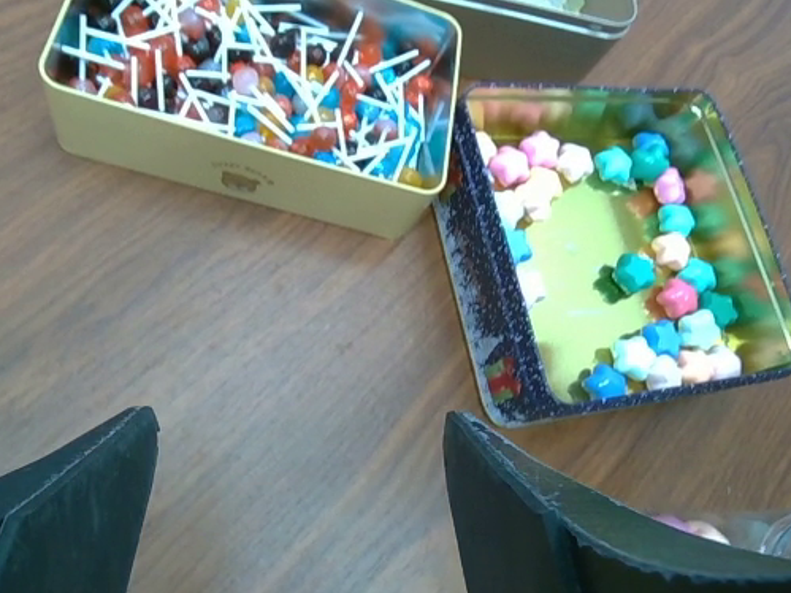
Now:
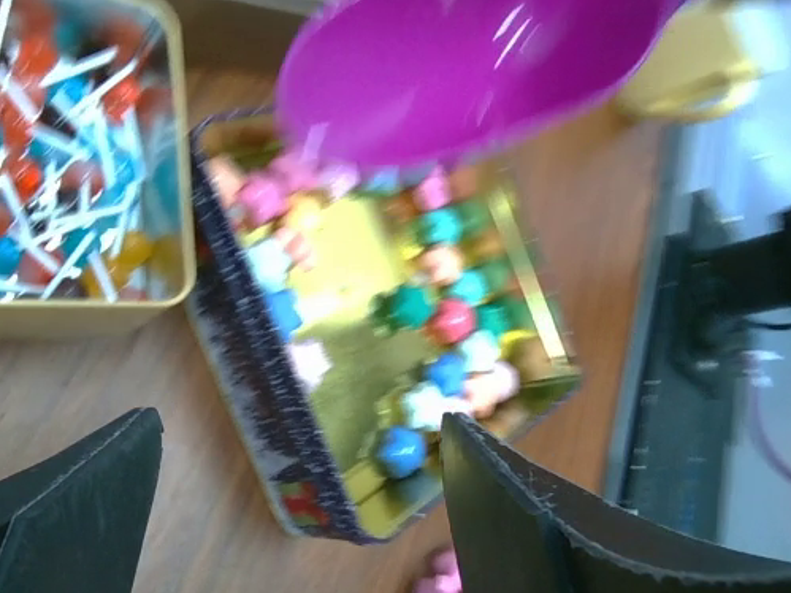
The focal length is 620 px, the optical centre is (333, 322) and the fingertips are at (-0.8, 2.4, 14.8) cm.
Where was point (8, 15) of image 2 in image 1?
[357, 30]
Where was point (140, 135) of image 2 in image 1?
[425, 114]
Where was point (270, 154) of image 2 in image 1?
[522, 138]
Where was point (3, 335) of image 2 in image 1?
[315, 215]
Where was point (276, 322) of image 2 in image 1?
[506, 243]
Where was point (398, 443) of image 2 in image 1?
[602, 375]
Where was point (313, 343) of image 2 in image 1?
[536, 273]
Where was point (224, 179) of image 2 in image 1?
[481, 143]
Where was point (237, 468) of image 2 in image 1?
[458, 354]
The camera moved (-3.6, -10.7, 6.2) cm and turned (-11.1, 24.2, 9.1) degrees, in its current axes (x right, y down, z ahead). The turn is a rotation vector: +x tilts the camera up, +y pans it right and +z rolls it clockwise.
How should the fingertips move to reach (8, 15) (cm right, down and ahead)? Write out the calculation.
Same point in image 1: (357, 30)
Lens distortion: small
Without the rotation = (357, 30) rotated by (11.1, -24.2, -9.1) degrees = (-4, -153)
Shift in y = -153 - 15 = -168 px
Pixels from centre = -153 - 322 = -475 px
Depth = (focal length · move down - pixels from centre · move ahead) / shift = (620 · (-10.7) - (-475) · 6.2) / (-168) = (-6634 - (-2945)) / (-168) = -3689 / (-168) = 22.0 cm
Right of the camera ≈ -11.7 cm
Down from the camera ≈ -11.1 cm
From the fingertips = (right, down, depth) - fingertips = (-11.7, -11.1, 22.0) - (-0.8, 2.4, 14.8) = (-10.9, -13.5, 7.2) cm
Between the fingers? no
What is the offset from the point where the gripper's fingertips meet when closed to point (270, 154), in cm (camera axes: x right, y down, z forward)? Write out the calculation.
Same point in image 1: (522, 138)
Lens distortion: small
Without the rotation = (522, 138) rotated by (11.1, -24.2, -9.1) degrees = (216, -5)
Shift in y = -5 - 154 = -159 px
Pixels from centre = -5 - 322 = -327 px
Depth = (focal length · move down - pixels from centre · move ahead) / shift = (620 · (-10.7) - (-327) · 6.2) / (-159) = (-6634 - (-2027.4)) / (-159) = -4606.6 / (-159) = 29.0 cm
Right of the camera = (x - centre x) · depth / focal length = (270 - 333) · 29.0 / 620 = -2.9 cm
Down from the camera = (y - centre y) · depth / focal length = (154 - 322) · 29.0 / 620 = -7.9 cm
From the fingertips = (right, down, depth) - fingertips = (-2.9, -7.9, 29.0) - (-0.8, 2.4, 14.8) = (-2.1, -10.3, 14.2) cm
Between the fingers? no
